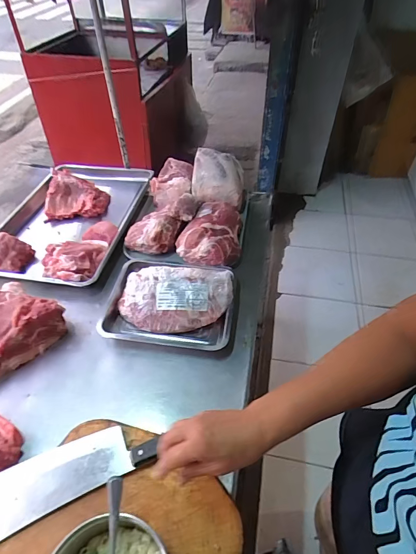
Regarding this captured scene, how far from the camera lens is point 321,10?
55.22 inches

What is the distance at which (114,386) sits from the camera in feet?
2.381

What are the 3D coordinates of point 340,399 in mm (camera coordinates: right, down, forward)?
(157, 145, 402)

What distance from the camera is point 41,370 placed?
749 mm

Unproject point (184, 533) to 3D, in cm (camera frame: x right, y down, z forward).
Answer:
(-3.1, 34.9, 46.1)

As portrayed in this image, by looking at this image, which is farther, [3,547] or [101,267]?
[101,267]

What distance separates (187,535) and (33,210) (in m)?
1.060

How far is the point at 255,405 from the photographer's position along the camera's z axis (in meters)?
0.429

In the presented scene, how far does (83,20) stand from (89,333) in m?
2.133

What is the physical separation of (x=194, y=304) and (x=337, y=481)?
44.3 cm

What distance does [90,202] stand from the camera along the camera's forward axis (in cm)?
113.9

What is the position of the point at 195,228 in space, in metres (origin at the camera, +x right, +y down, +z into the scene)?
(-0.034, -0.132, 0.923)

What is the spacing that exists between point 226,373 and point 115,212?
0.699m

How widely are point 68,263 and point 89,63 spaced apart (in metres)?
1.078

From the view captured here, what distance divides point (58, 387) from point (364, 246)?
1.853 metres

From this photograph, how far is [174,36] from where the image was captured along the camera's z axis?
2228mm

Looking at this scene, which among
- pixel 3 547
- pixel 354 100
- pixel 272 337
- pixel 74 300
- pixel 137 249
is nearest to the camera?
pixel 3 547

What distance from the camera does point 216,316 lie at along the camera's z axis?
807 mm

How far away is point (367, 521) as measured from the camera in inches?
12.92

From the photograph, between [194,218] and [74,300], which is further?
[194,218]

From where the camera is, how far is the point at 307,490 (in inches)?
44.06

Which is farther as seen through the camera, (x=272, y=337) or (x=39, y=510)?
(x=272, y=337)

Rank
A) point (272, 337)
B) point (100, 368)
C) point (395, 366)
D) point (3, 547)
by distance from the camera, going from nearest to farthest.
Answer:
point (395, 366)
point (3, 547)
point (100, 368)
point (272, 337)
